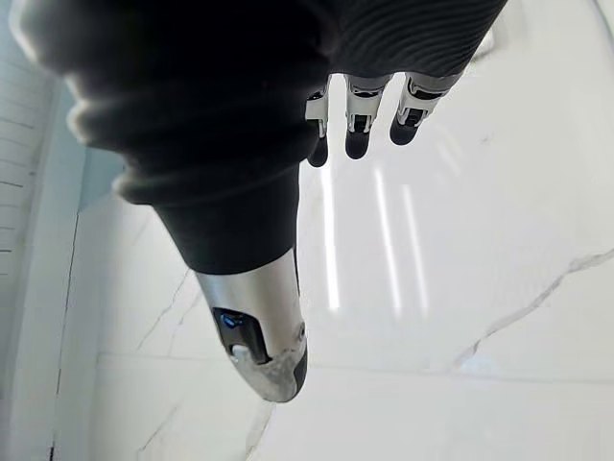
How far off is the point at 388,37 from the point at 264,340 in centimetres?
8.8

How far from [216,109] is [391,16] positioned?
0.056m

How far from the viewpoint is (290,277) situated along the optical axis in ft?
0.254

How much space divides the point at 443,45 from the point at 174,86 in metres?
0.078

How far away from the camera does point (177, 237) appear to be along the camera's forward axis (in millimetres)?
62

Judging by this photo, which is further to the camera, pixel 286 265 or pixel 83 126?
pixel 286 265

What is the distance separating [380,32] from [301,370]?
9.8 centimetres

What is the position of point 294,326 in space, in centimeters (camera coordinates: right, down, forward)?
(-0.2, 2.4, 8.1)

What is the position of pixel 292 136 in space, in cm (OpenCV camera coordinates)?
(-0.1, -2.1, 5.8)

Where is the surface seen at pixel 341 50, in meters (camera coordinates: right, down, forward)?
(0.012, -0.055, 0.084)

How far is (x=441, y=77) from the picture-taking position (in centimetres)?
10.6

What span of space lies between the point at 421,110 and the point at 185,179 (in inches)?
5.64

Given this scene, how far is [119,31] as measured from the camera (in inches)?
1.79

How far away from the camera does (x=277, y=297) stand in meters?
0.074

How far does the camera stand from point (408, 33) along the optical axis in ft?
0.248

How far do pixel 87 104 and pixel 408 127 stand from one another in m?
0.170

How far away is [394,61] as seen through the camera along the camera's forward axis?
0.091 meters

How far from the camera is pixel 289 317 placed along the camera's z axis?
79 millimetres

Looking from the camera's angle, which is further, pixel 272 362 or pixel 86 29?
pixel 272 362

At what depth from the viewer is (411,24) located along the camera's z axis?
7.2cm

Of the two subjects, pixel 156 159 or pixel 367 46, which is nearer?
pixel 156 159
